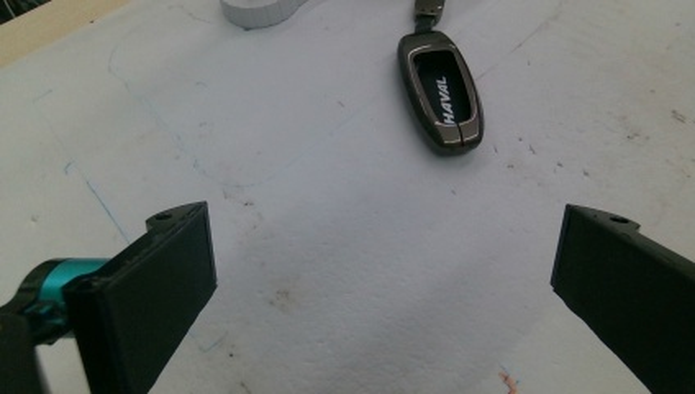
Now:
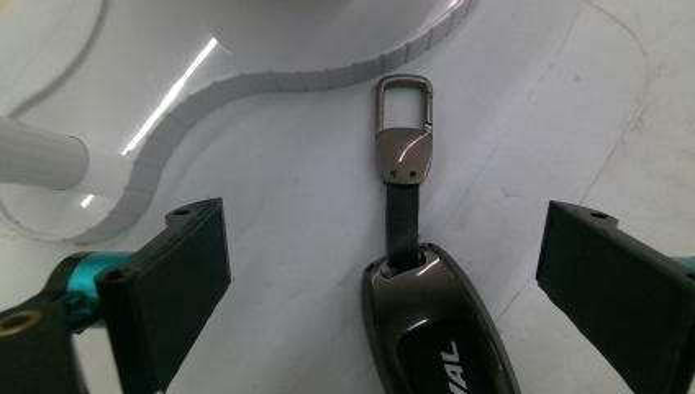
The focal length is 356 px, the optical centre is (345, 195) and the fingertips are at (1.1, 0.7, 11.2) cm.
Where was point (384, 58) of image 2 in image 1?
out of view
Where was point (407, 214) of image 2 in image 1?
[427, 24]
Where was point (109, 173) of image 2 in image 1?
out of view
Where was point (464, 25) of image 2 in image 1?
out of view
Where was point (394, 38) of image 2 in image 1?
out of view
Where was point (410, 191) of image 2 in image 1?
[430, 18]
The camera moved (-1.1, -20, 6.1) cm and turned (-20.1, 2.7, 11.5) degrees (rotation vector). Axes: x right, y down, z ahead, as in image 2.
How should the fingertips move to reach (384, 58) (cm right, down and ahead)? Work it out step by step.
Same point in image 1: out of view, so can't triangulate
Estimated depth ≈ 13.3 cm
Right of the camera = (x − centre x) × depth ÷ focal length = (384 − 345) × 13.3 ÷ 356 = 1.5 cm
Down from the camera = (y − centre y) × depth ÷ focal length = (58 − 195) × 13.3 ÷ 356 = -5.1 cm
From the fingertips = (right, down, depth) − fingertips = (1.5, -5.1, 13.3) − (1.1, 0.7, 11.2) = (0.4, -5.8, 2.1) cm
Would closing now pinch that exact spot? no
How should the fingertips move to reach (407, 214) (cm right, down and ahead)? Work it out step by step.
Same point in image 1: (427, 24)
Lens distortion: small
Corrected for the turn = (427, 24) rotated by (20.1, -2.7, -11.5) degrees = (370, -184)
Parallax in y = -184 − 214 = -398 px
Pixels from centre = -184 − 195 = -379 px
Depth = (focal length × move down − pixels from centre × move ahead) ÷ parallax = (356 × (-20) − (-379) × 6.1) ÷ (-398) = (-7120 − (-2311.9)) ÷ (-398) = -4808.1 ÷ (-398) = 12.1 cm
Right of the camera = (x − centre x) × depth ÷ focal length = (407 − 345) × 12.1 ÷ 356 = 2.1 cm
Down from the camera = (y − centre y) × depth ÷ focal length = (214 − 195) × 12.1 ÷ 356 = 0.6 cm
From the fingertips = (right, down, depth) − fingertips = (2.1, 0.6, 12.1) − (1.1, 0.7, 11.2) = (1.0, -0.1, 0.9) cm
Would closing now pinch that exact spot? maybe
